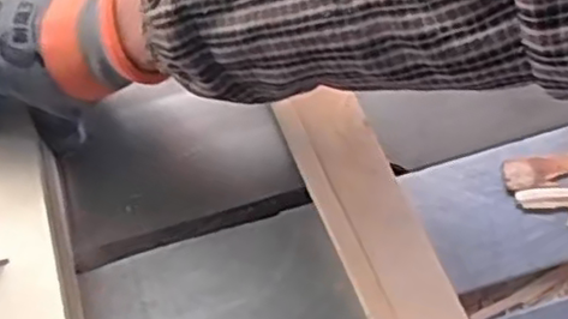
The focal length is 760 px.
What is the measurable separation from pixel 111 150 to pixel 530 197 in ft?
0.925

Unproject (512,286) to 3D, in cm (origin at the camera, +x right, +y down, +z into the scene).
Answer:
(14.5, 8.0, 46.4)

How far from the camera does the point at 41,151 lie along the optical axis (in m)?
0.494

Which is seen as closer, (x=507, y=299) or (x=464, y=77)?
(x=464, y=77)

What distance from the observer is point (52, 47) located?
43.8cm

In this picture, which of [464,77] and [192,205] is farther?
[192,205]

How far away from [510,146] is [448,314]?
0.421 ft

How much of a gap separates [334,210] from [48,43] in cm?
18.4

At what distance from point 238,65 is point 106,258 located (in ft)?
0.591

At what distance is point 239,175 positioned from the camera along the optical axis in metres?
0.508

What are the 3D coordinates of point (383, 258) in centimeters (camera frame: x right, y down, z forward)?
(6.0, 5.9, 44.4)

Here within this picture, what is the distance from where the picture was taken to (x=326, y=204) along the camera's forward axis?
451 millimetres

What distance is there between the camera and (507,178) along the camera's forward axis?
478 mm

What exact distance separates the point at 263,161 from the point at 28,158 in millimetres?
144

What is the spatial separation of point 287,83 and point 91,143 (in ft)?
0.676

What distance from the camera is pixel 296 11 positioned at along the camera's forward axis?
1.121 feet

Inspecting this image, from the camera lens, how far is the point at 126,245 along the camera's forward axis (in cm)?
49.6

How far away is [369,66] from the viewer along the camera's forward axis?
0.340 meters

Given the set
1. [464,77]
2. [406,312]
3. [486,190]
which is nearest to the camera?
[464,77]

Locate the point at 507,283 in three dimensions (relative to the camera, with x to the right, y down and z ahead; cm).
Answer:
(14.1, 7.9, 46.3)

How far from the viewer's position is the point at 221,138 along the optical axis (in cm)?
51.6

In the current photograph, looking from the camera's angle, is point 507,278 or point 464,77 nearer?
point 464,77

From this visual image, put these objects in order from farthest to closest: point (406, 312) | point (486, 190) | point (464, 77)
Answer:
1. point (486, 190)
2. point (406, 312)
3. point (464, 77)
